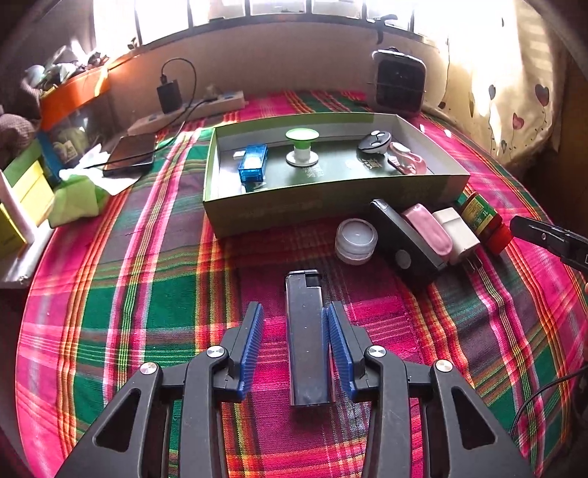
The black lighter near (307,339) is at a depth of 10.0 centimetres.
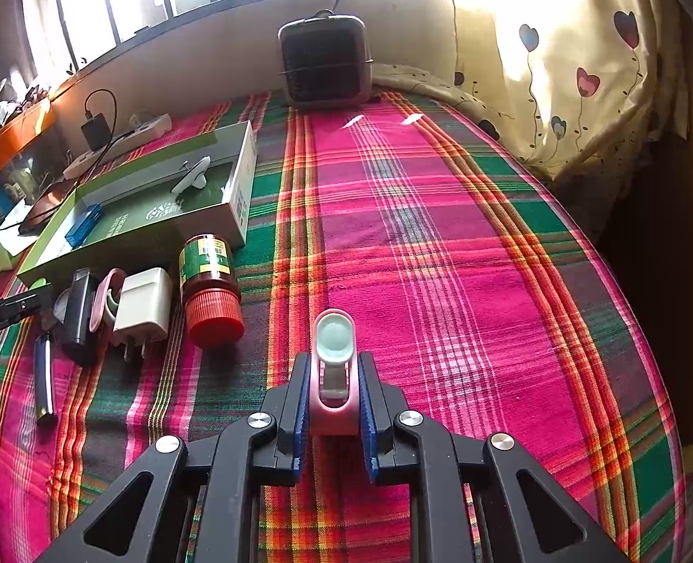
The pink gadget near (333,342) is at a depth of 11.3 centimetres.
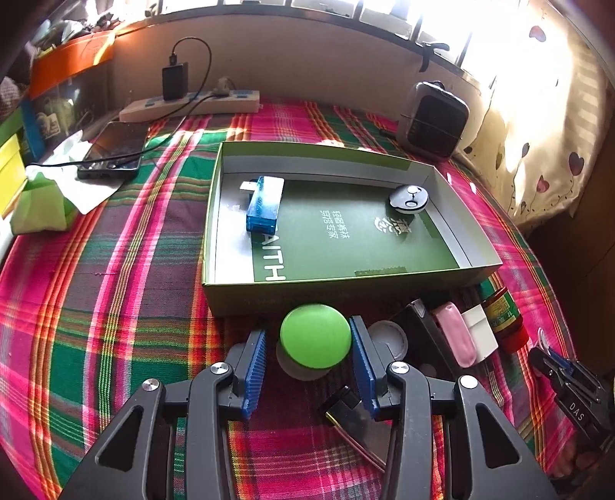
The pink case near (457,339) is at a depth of 12.5 centimetres.
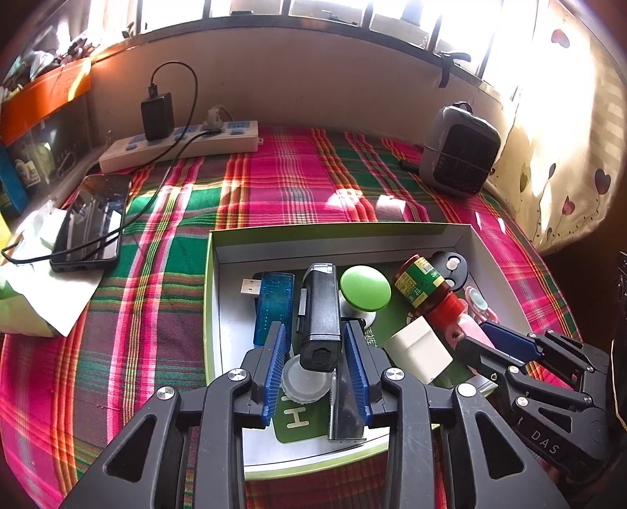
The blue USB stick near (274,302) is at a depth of 14.6 centimetres.
